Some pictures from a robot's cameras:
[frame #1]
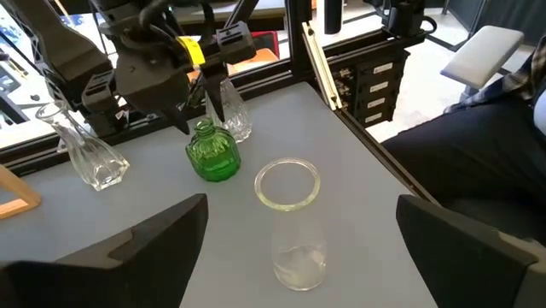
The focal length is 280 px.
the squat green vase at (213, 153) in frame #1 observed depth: 0.362 m
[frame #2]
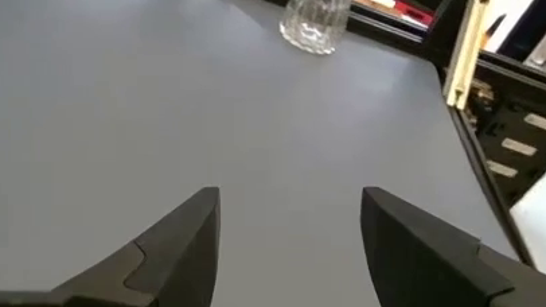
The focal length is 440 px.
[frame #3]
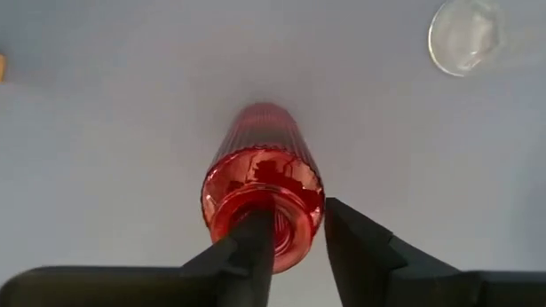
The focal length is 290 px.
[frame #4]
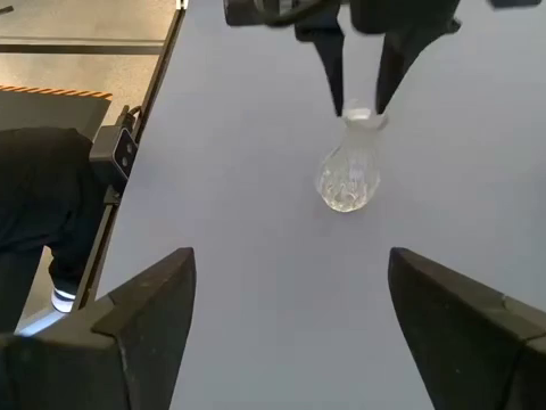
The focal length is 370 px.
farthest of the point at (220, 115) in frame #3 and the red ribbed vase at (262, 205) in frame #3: The point at (220, 115) in frame #3
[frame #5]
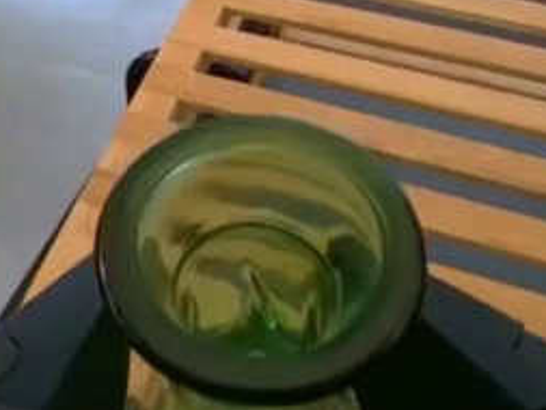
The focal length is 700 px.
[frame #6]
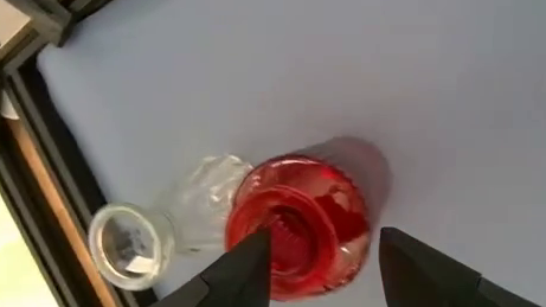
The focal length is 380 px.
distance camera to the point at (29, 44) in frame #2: 0.313 m
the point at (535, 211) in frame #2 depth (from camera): 2.080 m
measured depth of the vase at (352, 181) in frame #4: 0.358 m
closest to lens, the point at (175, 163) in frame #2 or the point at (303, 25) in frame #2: The point at (175, 163) in frame #2
